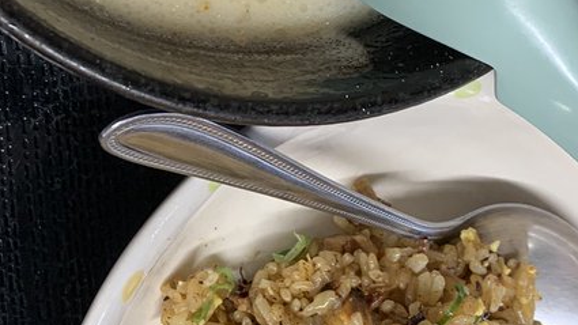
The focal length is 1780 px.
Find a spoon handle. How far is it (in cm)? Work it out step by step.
Position in the image: (246, 166)
Opposite edges: (112, 124), (445, 231)
Apparent size = sqrt((445 - 112)^2 + (231 - 124)^2) = 350 px
Real size: about 8.9 cm
Distance = focal length * real size / apparent size = 1780 * 8.9 / 350 = 45.3 cm
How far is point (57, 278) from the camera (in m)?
0.48
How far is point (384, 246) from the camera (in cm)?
48.8
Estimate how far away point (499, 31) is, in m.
0.40
